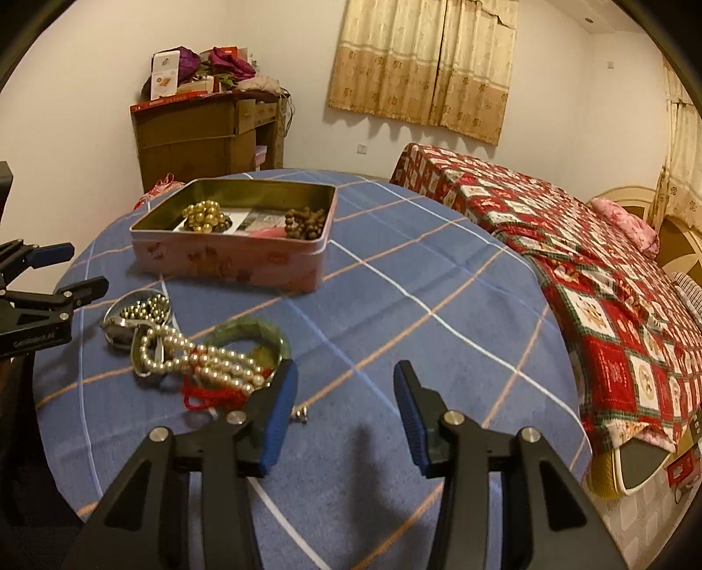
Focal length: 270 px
depth to the surface at (568, 234):
473 millimetres
depth reading for the round table seen at (439, 307):
231 millimetres
depth to the surface at (254, 453):
64 millimetres
the round table seen at (439, 307) → the surface at (486, 370) length:
74 millimetres
the surface at (321, 190) behind the surface at (301, 283) (depth):
92 millimetres
deeper of the surface at (486, 370) and the surface at (135, 177):
the surface at (135, 177)
measured distance the surface at (321, 190) to the surface at (254, 453):
307 millimetres
the surface at (156, 325) depth:
148 millimetres
